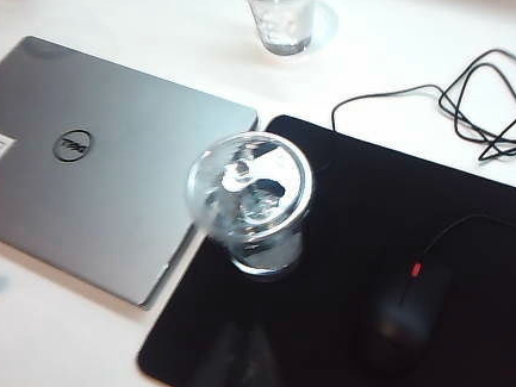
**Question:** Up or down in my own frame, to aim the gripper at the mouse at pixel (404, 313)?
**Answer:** down

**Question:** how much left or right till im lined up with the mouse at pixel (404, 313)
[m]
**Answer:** 0.089 meters right

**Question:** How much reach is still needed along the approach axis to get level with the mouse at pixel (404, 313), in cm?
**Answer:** approximately 23.6 centimeters

